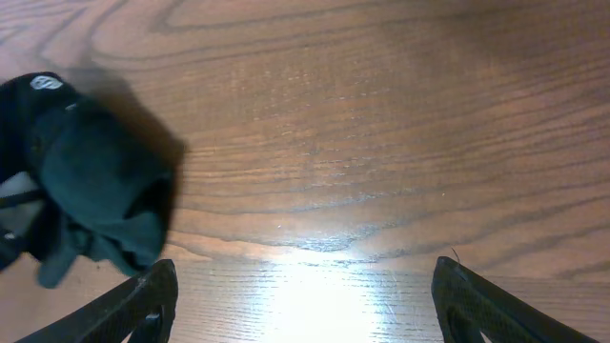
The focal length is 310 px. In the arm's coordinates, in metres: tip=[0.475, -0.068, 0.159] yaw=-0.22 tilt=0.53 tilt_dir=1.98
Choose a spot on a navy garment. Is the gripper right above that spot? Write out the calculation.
Navy garment: pixel (102, 177)
Where the gripper would land: (369, 211)
Offset right in the picture ≈ -0.237 m
Offset up in the picture ≈ 0.025 m
Picture right, in the arm's axes = (cos(yaw), sin(yaw)) = (cos(-0.22), sin(-0.22)) = (0.976, -0.218)
Picture up, in the arm's axes = (-sin(yaw), cos(yaw)) = (0.218, 0.976)
Move = offset right · picture right + offset up · picture up = -0.237 · (0.976, -0.218) + 0.025 · (0.218, 0.976) = (-0.226, 0.076) m
Target = tip + move = (0.475, -0.068) + (-0.226, 0.076) = (0.249, 0.008) m
Distance to move = √((-0.226)² + 0.076²) = 0.238 m
Lined up (within 0.02 m)? 0.238 ≥ 0.02, so no
